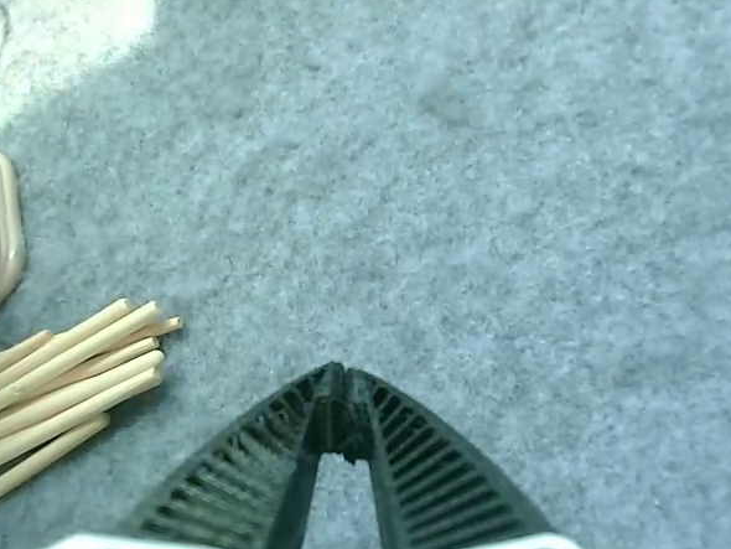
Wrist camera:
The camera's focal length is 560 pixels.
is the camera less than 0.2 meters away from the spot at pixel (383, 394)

Yes

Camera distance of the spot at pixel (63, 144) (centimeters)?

23.1 centimeters

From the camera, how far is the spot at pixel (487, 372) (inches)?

6.1 inches

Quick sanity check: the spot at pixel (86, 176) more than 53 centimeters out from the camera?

No

